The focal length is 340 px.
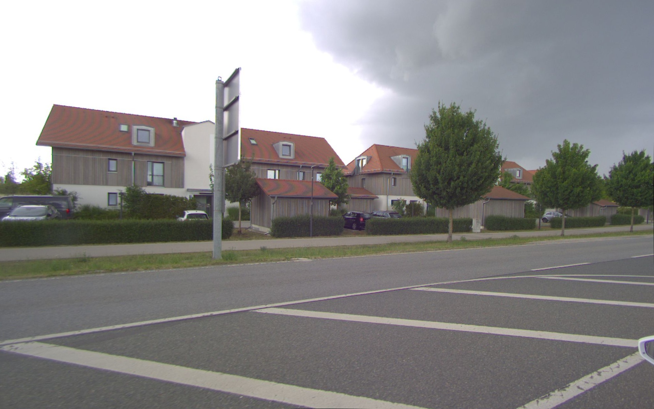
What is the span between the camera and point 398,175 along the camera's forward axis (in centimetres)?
4498

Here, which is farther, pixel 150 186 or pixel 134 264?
pixel 150 186

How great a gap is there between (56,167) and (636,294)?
1386 inches

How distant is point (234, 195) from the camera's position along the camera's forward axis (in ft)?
70.1

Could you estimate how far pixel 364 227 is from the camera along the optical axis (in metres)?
23.7

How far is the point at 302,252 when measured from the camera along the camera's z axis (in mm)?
11532

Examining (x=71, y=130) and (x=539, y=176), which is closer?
(x=539, y=176)

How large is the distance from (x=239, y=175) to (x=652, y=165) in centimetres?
3569

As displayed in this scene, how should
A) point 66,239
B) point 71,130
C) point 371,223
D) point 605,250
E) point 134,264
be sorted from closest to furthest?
point 134,264 → point 605,250 → point 66,239 → point 371,223 → point 71,130

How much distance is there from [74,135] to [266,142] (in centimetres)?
1746

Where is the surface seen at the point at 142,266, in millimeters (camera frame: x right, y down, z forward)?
(-4426, 1352, 7944)

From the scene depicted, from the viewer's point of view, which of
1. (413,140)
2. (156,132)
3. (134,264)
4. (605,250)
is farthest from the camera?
(156,132)

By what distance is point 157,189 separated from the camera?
31.0 meters

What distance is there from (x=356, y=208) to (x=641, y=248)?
99.8 ft

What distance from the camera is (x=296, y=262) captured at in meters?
8.70

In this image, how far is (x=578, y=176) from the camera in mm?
23924

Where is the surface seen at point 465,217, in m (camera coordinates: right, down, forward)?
(11.38, 0.82, 28.16)

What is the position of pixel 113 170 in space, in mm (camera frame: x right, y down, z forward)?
(-18740, -3047, 29169)

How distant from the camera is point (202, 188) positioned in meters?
32.0

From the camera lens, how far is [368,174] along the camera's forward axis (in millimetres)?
46165

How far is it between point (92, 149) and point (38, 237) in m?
16.8

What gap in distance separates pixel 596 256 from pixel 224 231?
53.8 feet

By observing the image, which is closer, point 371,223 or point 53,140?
point 371,223
